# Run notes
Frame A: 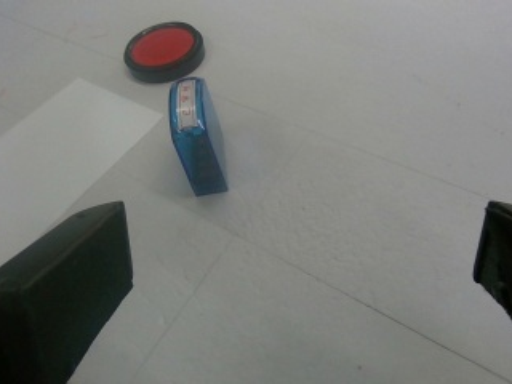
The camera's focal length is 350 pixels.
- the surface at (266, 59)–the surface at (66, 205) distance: 190 millimetres
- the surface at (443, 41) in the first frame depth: 280 millimetres
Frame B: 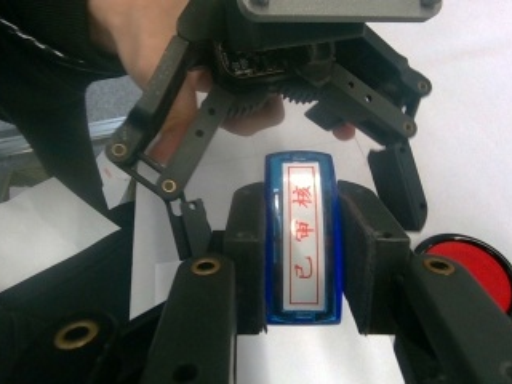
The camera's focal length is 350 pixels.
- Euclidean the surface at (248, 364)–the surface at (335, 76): 173 millimetres
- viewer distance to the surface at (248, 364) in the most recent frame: 213 millimetres
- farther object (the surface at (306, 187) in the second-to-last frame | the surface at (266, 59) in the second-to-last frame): the surface at (266, 59) in the second-to-last frame
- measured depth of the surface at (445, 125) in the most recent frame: 314 millimetres
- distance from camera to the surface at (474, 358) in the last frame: 47 millimetres
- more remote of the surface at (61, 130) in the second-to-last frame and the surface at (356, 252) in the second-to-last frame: the surface at (61, 130) in the second-to-last frame
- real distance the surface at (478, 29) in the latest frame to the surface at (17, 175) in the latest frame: 1517 millimetres
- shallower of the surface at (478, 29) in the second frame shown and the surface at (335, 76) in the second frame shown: the surface at (335, 76) in the second frame shown
